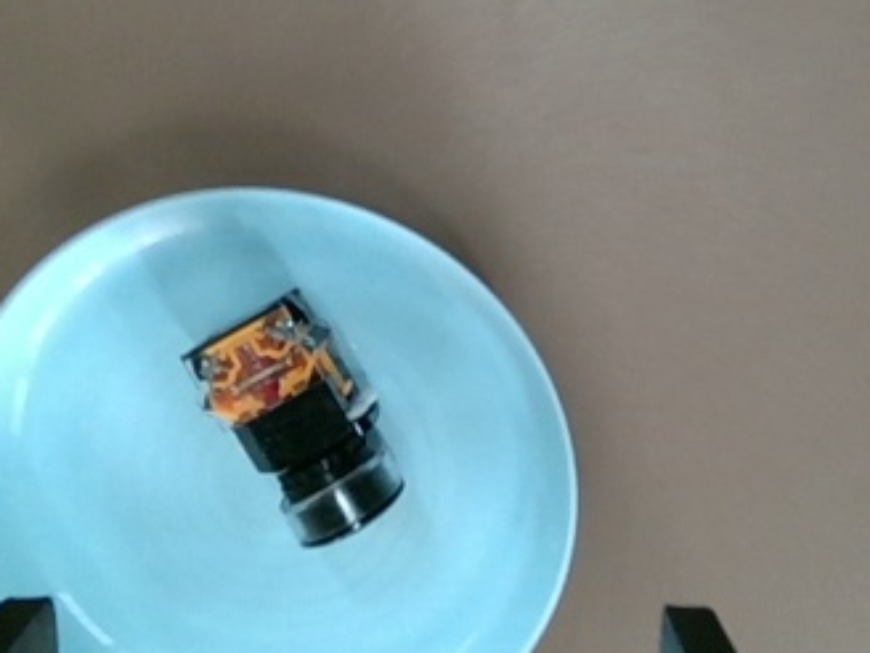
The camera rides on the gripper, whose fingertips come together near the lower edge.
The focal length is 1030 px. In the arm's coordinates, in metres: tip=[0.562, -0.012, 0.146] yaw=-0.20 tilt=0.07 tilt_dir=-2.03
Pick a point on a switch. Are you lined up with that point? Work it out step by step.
Switch: at (295, 412)
Spot straight below the gripper: (403, 370)
Offset right in the picture ≈ -0.027 m
Offset up in the picture ≈ -0.002 m
Picture right, in the arm's axes = (cos(yaw), sin(yaw)) = (cos(-0.20), sin(-0.20)) = (0.980, -0.199)
Picture up, in the arm's axes = (-sin(yaw), cos(yaw)) = (0.199, 0.980)
Move = offset right * picture right + offset up * picture up = -0.027 * (0.980, -0.199) + (-0.002) * (0.199, 0.980) = (-0.027, 0.003) m
Target = tip + move = (0.562, -0.012) + (-0.027, 0.003) = (0.535, -0.009) m
Length of the move = sqrt((-0.027)^2 + 0.003^2) = 0.027 m
Lined up (within 0.02 m)? 0.027 >= 0.02, so no
